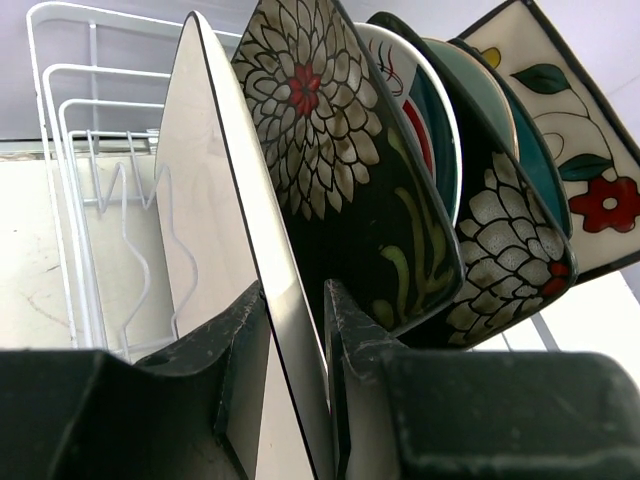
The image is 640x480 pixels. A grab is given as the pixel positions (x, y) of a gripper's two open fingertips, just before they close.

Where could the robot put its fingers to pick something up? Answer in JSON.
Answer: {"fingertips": [[108, 310], [153, 322]]}

